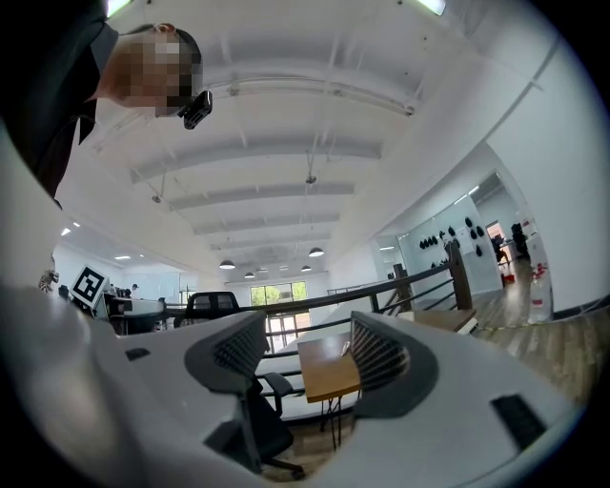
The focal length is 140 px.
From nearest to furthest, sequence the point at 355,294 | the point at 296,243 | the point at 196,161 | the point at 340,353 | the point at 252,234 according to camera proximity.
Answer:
the point at 340,353 < the point at 355,294 < the point at 196,161 < the point at 252,234 < the point at 296,243

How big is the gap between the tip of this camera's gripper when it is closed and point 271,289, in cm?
735.4

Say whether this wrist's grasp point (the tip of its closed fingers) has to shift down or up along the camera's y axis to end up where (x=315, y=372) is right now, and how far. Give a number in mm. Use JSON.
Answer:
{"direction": "down", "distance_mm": 517}

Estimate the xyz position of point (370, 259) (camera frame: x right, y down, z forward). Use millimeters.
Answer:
(2003, 618, 4093)

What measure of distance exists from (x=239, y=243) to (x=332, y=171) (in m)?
4.600

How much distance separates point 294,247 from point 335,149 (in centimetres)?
489.9

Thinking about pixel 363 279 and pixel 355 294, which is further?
pixel 363 279

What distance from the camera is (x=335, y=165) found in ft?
10.266

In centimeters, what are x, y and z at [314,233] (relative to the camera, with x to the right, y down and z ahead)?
(43.2, -28.2, 629.1)

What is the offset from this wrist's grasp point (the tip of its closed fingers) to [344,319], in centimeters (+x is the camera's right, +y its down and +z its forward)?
(35.4, 64.0, 100.7)

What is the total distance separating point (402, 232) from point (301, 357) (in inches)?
202.53

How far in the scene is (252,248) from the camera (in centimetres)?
633.9

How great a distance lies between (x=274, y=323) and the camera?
7247mm

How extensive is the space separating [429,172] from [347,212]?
314.6cm

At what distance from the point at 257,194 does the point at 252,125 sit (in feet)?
6.199

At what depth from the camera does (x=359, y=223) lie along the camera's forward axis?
411.6 centimetres

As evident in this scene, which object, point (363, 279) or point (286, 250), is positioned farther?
point (286, 250)

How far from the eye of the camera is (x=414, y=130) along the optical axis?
1764 millimetres

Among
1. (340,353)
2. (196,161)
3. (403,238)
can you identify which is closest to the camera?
(340,353)

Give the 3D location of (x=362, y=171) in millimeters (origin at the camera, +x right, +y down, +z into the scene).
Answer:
(1509, -1767, 3346)

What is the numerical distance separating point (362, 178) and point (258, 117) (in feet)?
9.783

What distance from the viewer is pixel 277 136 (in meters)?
2.279

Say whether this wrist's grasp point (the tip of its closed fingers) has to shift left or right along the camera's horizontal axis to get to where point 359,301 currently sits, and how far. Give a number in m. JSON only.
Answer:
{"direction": "right", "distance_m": 1.113}

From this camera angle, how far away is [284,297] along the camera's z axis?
22.079ft

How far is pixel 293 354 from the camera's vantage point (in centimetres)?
96.5

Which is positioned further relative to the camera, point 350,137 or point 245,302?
point 245,302

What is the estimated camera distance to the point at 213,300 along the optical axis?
2.754 ft
